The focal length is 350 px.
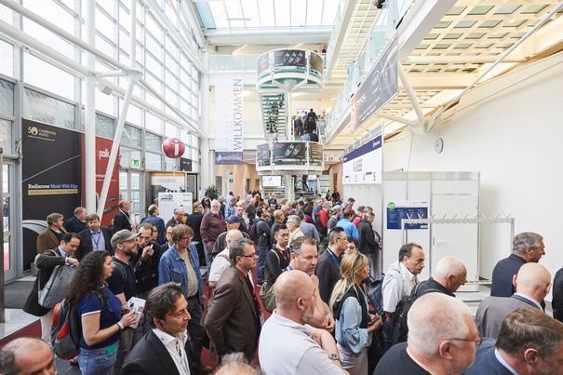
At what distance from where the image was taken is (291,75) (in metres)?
14.5

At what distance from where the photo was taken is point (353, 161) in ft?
29.6

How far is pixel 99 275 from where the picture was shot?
2395mm

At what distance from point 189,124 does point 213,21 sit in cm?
966

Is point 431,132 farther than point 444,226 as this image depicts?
Yes

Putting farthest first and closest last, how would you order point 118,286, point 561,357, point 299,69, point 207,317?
point 299,69
point 118,286
point 207,317
point 561,357

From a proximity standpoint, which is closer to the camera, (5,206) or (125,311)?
(125,311)

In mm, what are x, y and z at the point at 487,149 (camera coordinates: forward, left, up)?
(7098, -4197, 779)

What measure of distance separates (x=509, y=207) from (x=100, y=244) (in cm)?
727

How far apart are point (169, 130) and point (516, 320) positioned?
17.1 metres

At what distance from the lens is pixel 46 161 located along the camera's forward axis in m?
7.79

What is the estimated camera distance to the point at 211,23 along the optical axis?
22.1m

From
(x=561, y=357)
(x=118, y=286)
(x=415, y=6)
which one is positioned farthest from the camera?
(x=415, y=6)

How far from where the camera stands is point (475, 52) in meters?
6.02

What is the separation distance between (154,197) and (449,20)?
9851 mm

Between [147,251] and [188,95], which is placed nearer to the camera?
[147,251]

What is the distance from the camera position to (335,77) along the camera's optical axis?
19.2m

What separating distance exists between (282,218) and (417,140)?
6387 millimetres

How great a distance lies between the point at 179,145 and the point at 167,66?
748 centimetres

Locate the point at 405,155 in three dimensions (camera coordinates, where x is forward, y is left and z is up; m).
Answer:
(12.34, -4.39, 1.12)

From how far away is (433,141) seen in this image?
31.7ft

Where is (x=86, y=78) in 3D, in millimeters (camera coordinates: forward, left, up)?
(8664, 4869, 2713)

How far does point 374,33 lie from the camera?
6.45 meters
